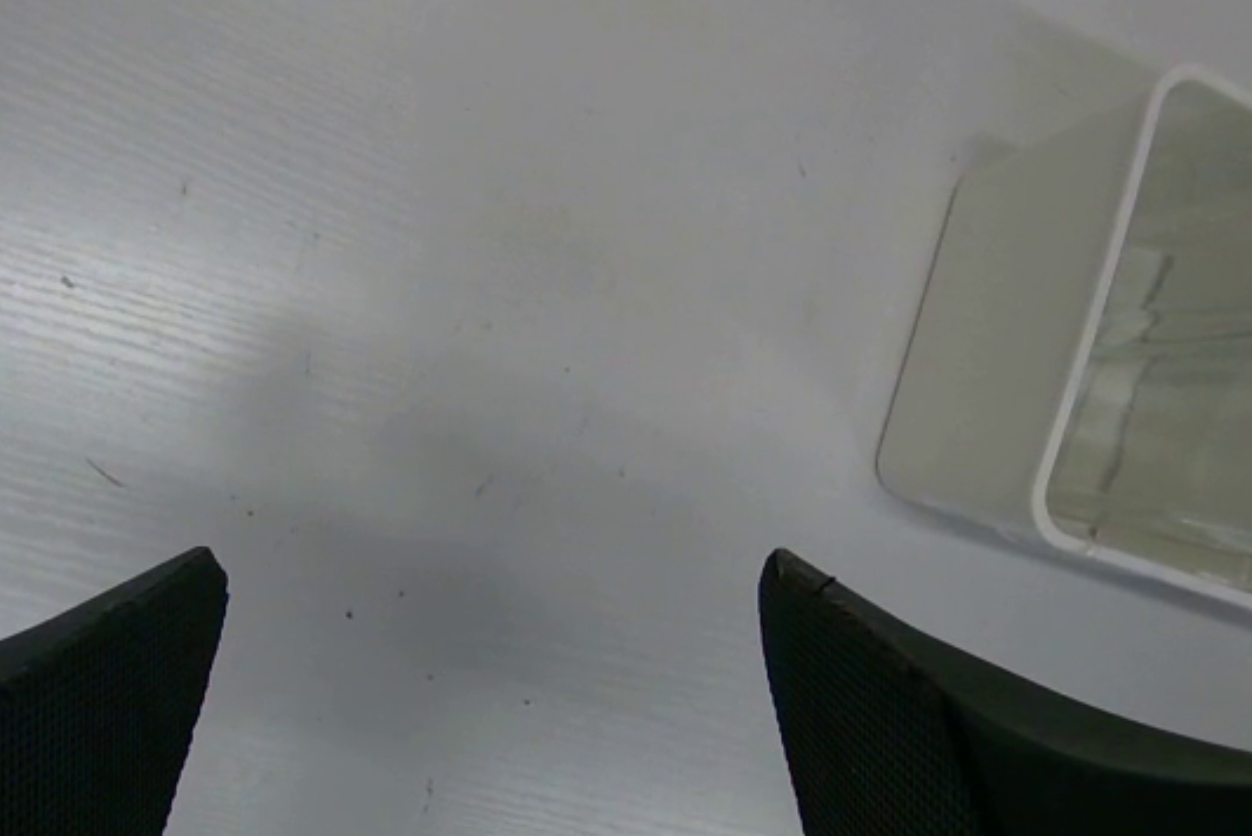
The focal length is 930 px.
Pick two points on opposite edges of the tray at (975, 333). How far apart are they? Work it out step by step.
Physical size: about 14.1 cm
Edges: (1070, 552), (1210, 73)
Size in pixels = sqrt((1210 - 1070)^2 + (552 - 73)^2) = 499 px
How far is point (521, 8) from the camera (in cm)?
29.8
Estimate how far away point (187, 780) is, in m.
0.290
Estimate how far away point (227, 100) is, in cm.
27.6
